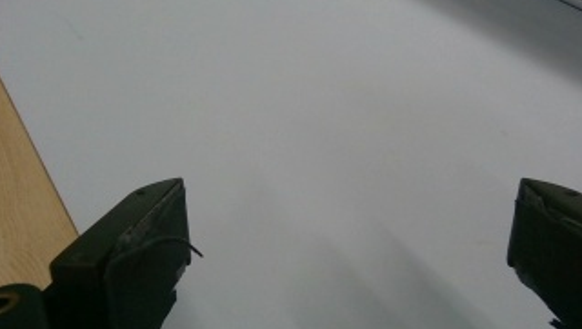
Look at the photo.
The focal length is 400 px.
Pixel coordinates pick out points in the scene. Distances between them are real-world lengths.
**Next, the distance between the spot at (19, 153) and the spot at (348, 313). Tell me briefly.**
~7.3 in

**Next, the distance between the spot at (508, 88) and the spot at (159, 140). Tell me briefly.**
~6.2 in

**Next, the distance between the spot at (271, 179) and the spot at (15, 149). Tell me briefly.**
~5.7 in

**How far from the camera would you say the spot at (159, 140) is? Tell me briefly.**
Somewhere near 7.1 in.

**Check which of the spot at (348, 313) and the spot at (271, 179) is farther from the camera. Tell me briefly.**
The spot at (271, 179), I'd say.

